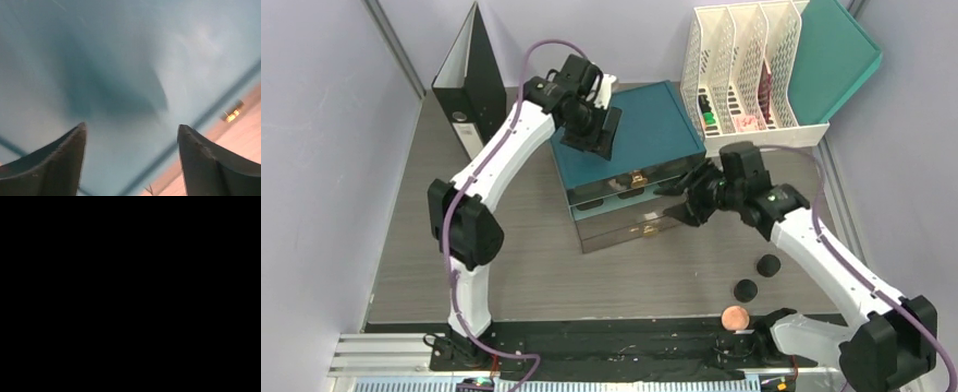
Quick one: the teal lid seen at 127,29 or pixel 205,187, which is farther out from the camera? the teal lid seen at 127,29
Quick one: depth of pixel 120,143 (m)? roughly 0.175m
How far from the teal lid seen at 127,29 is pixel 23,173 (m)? roughly 0.108m
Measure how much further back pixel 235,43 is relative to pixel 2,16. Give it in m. roughly 0.023m
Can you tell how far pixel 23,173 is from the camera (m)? roughly 0.070m
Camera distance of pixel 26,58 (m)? roughly 0.147m
